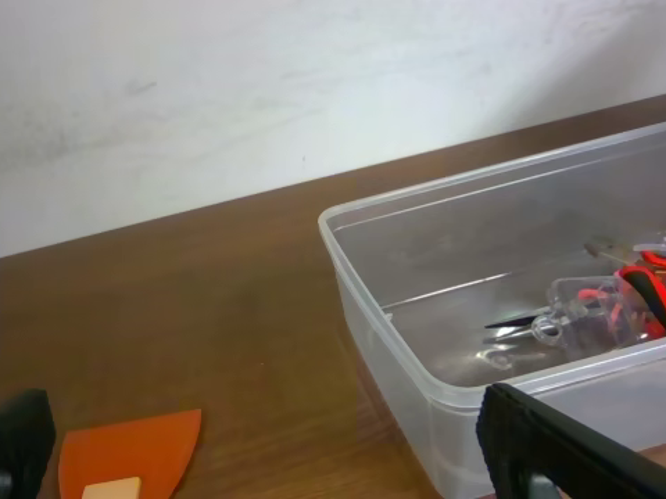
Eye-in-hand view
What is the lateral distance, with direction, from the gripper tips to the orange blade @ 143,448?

8.2 cm left.

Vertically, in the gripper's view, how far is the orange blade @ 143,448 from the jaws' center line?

17.4 cm down.

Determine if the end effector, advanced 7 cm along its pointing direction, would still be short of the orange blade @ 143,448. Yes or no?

Yes.

